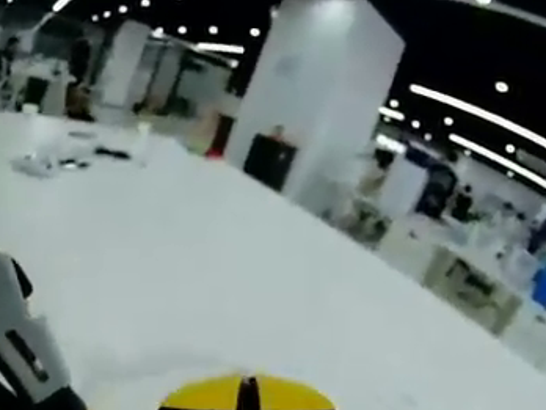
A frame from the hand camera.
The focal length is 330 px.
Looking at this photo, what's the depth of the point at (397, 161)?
Roughly 2.418 m from the viewpoint.
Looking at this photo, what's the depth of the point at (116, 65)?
Roughly 4.838 m from the viewpoint.
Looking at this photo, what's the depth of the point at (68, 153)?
Roughly 0.906 m from the viewpoint.
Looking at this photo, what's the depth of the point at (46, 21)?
Roughly 3.928 m from the viewpoint.
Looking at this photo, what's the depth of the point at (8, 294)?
Roughly 0.100 m from the viewpoint.
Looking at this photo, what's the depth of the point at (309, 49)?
Roughly 2.782 m from the viewpoint.
